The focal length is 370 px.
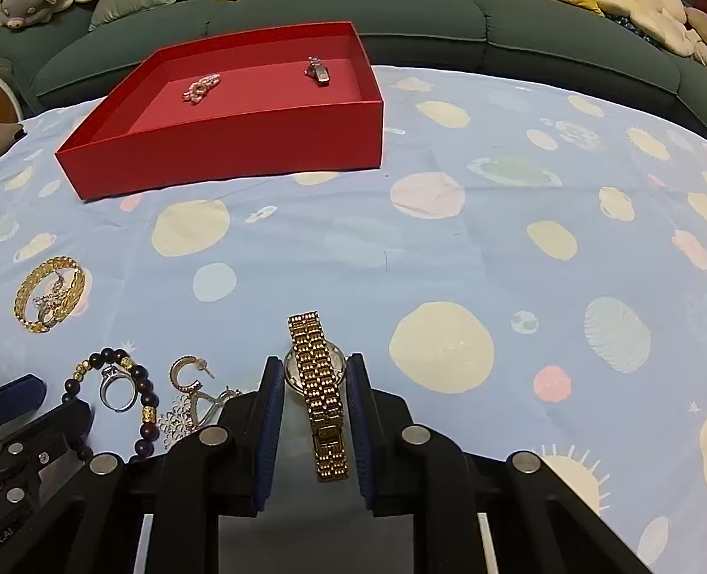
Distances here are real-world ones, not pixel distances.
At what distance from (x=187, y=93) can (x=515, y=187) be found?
0.325m

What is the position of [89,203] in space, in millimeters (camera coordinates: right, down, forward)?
(-209, -66, 232)

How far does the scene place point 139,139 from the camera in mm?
196

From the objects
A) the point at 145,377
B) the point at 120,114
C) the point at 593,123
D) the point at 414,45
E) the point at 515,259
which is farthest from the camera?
the point at 414,45

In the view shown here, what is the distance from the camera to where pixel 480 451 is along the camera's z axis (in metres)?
0.132

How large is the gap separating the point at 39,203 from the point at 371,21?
792mm

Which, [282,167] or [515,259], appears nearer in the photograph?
[515,259]

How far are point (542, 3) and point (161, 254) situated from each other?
3.824 ft

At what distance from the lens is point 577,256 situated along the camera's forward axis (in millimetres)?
192

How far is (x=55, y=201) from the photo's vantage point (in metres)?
0.237

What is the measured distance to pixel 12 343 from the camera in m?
0.155

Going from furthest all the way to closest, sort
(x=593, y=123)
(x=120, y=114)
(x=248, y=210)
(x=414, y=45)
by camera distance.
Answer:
(x=414, y=45), (x=593, y=123), (x=120, y=114), (x=248, y=210)

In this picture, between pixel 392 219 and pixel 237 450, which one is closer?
pixel 237 450

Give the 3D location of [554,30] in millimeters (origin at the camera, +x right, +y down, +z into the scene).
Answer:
(541, -637, 664)

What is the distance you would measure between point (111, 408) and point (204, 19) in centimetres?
101.2

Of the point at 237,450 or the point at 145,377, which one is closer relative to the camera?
the point at 237,450

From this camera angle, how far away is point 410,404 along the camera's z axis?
0.479 ft

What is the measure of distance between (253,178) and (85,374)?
163mm

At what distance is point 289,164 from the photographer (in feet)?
0.754

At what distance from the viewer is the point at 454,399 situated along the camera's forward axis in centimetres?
14.7

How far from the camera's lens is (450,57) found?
0.757 meters

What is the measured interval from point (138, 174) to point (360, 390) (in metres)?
0.221

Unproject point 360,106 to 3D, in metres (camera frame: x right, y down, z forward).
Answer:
(0.006, -0.106, 0.199)
